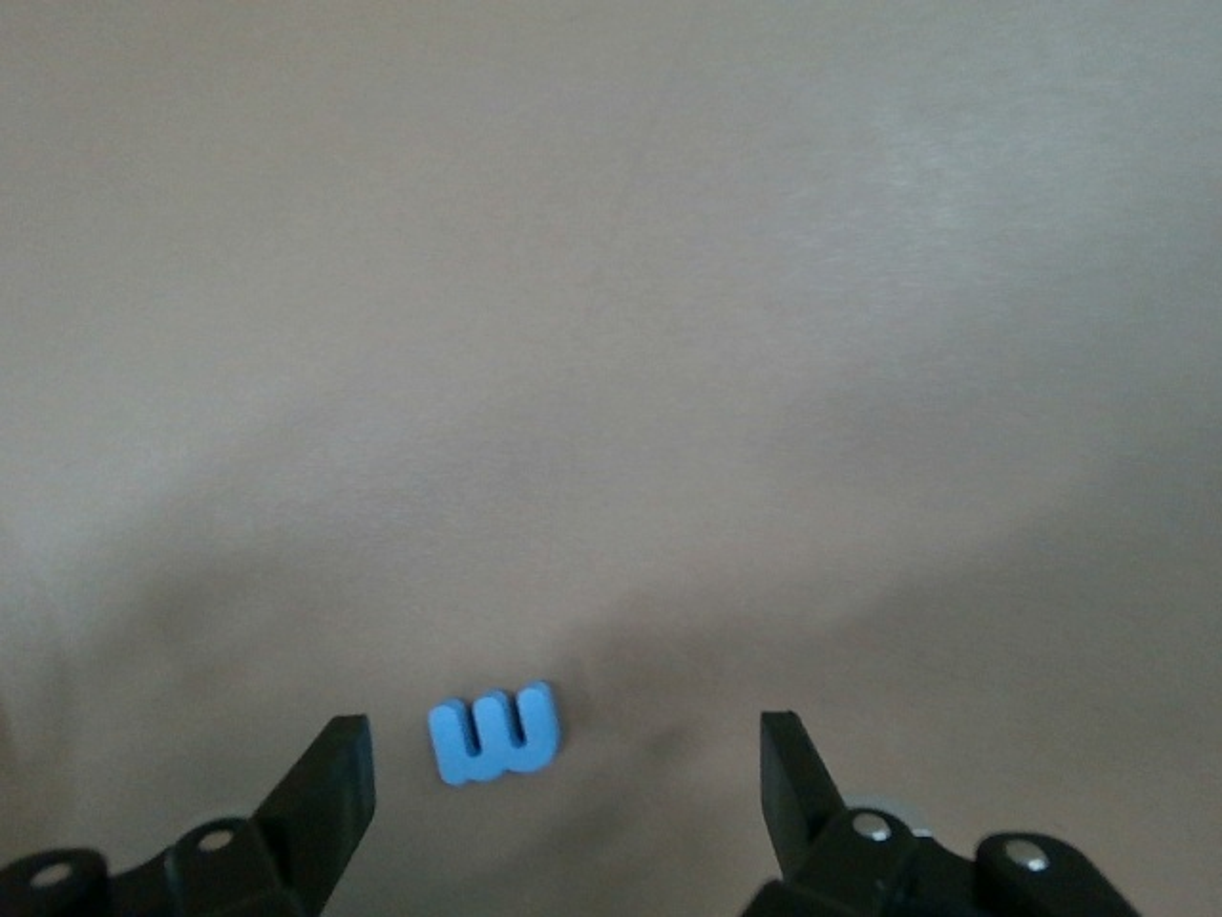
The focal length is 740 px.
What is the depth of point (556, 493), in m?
0.225
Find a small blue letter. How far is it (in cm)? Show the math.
Pixel: (503, 744)
Endpoints: (433, 747), (559, 722)
Apparent span = √((559 − 433)² + (747 − 722)²) = 128 px
Actual span ≈ 3.8 cm
Depth = focal length × actual span ÷ apparent span = 740 × 3.8 ÷ 128 = 22.0 cm
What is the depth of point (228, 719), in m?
0.234
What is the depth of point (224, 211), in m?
0.237
